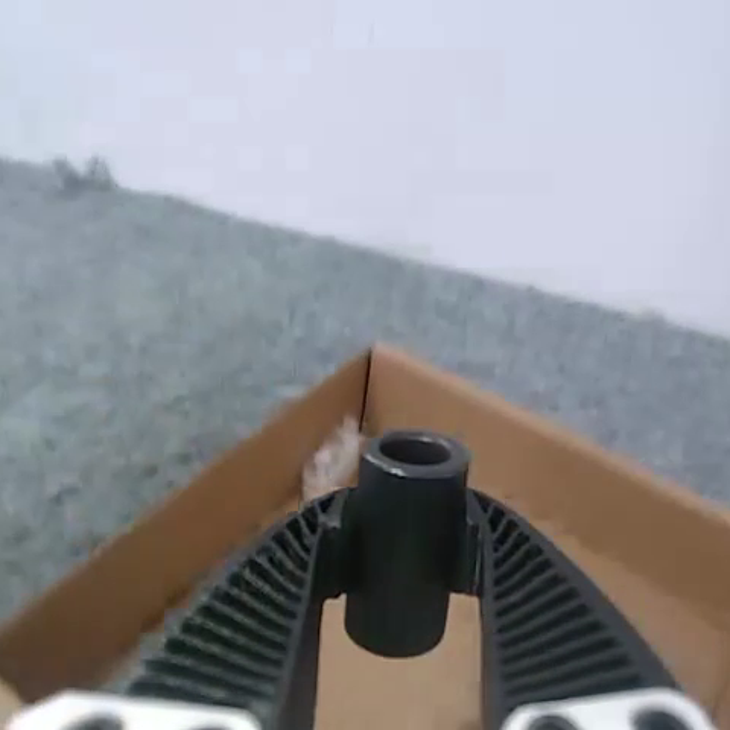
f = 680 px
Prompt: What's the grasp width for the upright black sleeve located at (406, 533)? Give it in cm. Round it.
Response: The upright black sleeve located at (406, 533): about 2 cm.

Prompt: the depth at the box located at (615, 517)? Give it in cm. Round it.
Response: The camera is 23 cm from the box located at (615, 517).

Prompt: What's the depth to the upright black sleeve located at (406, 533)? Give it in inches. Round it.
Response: It's about 4 in away.

